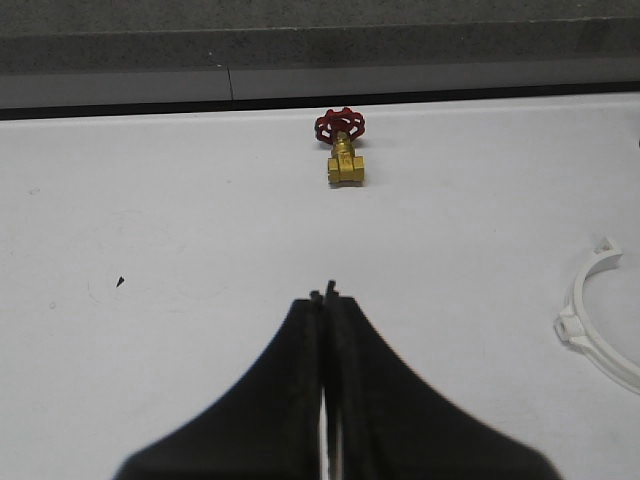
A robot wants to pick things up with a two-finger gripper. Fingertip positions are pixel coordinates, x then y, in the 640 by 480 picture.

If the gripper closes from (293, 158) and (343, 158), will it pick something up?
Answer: No

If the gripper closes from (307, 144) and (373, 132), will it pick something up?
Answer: Yes

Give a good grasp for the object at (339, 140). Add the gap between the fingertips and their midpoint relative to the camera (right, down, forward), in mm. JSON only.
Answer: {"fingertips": [[321, 151], [365, 153]], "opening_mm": 43, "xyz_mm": [22, -65, 487]}

